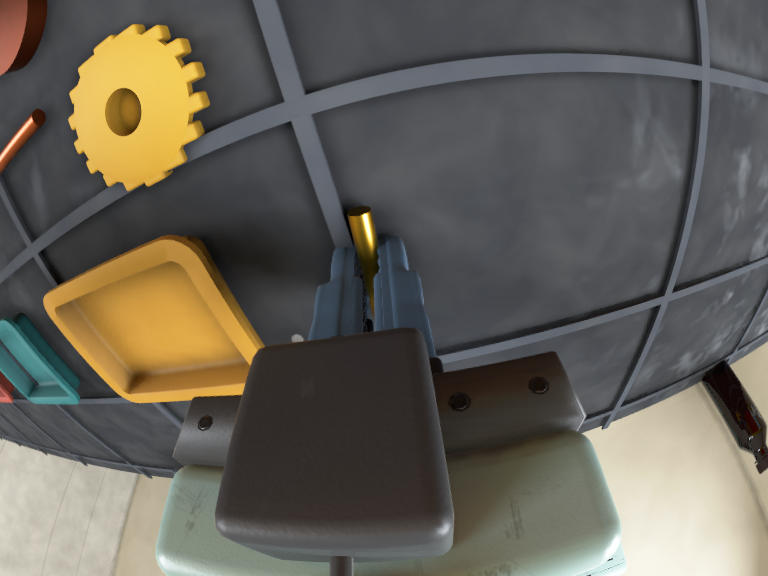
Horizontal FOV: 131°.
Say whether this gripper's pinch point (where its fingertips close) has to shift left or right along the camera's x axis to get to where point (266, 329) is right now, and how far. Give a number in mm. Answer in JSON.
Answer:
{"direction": "left", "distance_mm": 61}

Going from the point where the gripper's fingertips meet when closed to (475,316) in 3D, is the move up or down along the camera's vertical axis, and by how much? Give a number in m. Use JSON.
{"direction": "down", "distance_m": 0.026}

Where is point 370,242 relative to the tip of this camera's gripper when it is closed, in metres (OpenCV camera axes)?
(0.000, -0.008, -0.018)

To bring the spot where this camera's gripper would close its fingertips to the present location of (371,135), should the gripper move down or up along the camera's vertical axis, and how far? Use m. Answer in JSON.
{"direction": "up", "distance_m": 0.049}

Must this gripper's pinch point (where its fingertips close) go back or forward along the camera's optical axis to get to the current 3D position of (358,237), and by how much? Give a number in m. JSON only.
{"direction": "back", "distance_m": 0.020}

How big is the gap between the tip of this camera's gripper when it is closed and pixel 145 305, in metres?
0.14

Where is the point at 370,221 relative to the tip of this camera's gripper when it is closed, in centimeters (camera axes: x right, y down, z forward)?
(0.0, -1.6, -2.3)

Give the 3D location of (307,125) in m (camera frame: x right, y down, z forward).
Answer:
(-0.029, -0.061, 0.113)

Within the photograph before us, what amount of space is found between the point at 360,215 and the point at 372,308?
0.05m

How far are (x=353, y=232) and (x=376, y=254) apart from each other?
14 mm

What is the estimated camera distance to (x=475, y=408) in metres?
0.06

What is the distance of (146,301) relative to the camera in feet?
0.53

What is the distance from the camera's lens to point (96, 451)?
328 millimetres

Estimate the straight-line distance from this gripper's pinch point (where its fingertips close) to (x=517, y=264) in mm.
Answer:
73

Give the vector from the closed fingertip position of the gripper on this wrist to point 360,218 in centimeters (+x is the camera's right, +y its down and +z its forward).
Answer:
(-0.4, -1.7, -2.6)

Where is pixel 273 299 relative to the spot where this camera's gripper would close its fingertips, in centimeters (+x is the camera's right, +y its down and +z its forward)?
(-5.2, 1.7, 1.0)

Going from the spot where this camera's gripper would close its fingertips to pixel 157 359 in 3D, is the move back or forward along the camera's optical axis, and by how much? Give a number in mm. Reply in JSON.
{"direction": "forward", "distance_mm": 34}

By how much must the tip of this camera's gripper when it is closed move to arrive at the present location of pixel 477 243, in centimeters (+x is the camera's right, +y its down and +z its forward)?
(4.9, -1.0, -0.5)

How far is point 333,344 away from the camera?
5.6 centimetres
